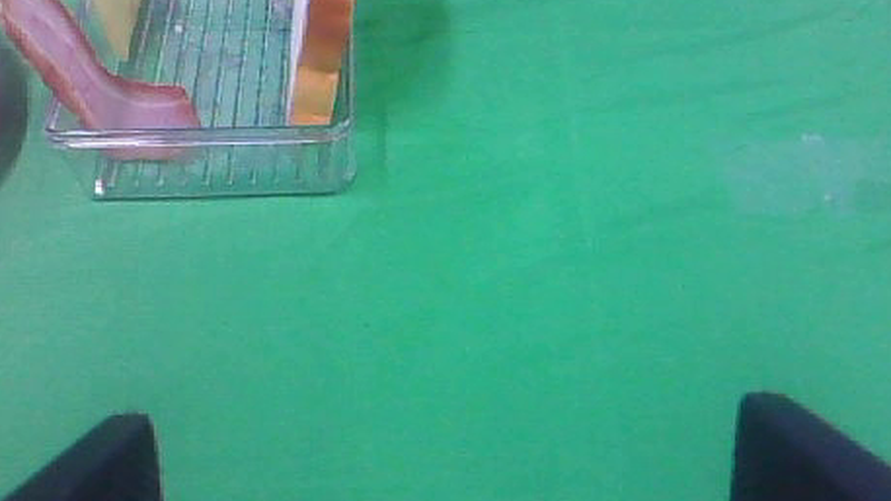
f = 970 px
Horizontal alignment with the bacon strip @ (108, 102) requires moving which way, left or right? left
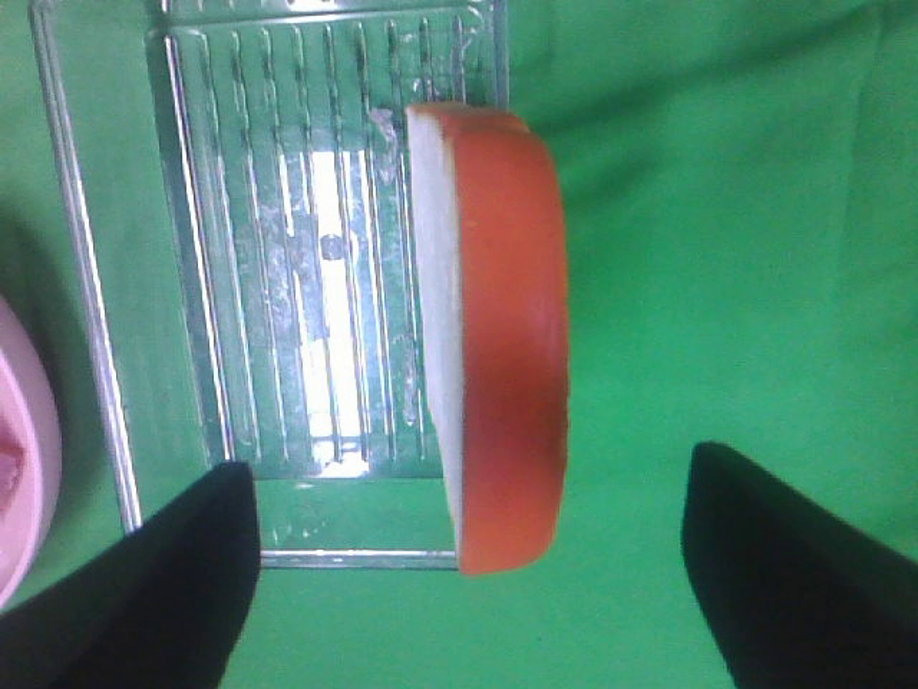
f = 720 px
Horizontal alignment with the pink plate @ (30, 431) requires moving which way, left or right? left
